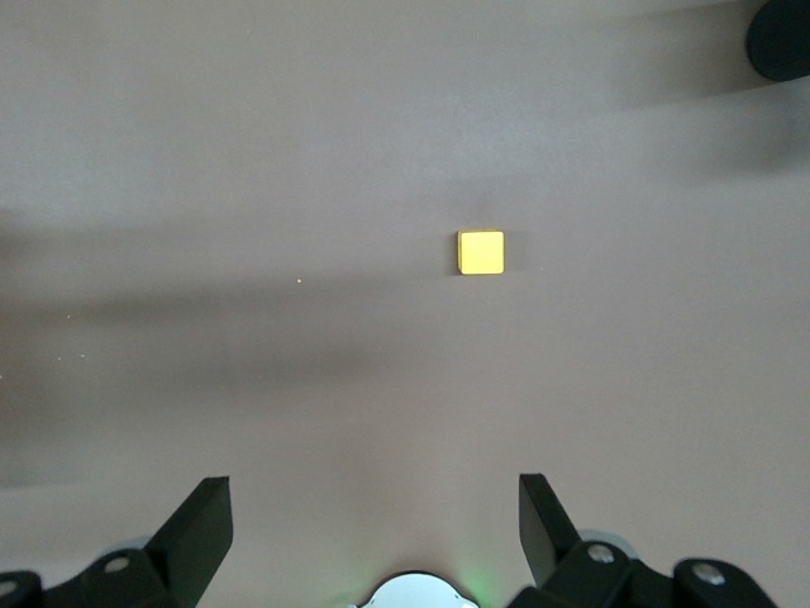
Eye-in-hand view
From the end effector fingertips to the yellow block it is four hundred forty-four millimetres.
